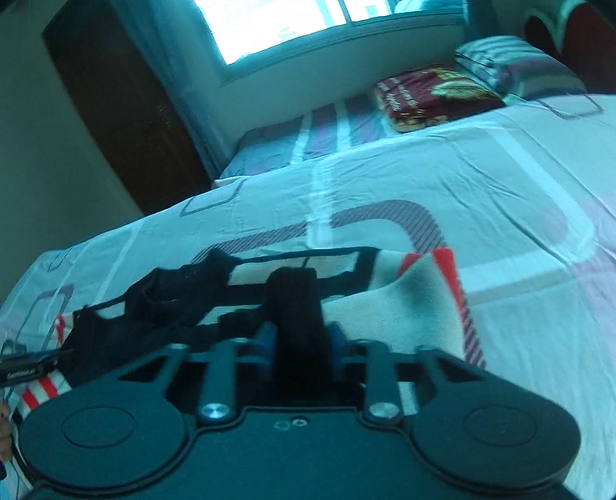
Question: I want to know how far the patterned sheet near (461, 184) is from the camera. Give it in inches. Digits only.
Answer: 9.0

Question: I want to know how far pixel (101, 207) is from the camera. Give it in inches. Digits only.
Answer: 73.2

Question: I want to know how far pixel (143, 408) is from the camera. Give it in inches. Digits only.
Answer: 2.1

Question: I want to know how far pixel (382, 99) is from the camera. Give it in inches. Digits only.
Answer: 41.5

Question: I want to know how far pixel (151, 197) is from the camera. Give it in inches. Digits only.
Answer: 83.0

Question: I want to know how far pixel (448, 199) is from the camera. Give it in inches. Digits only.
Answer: 8.8

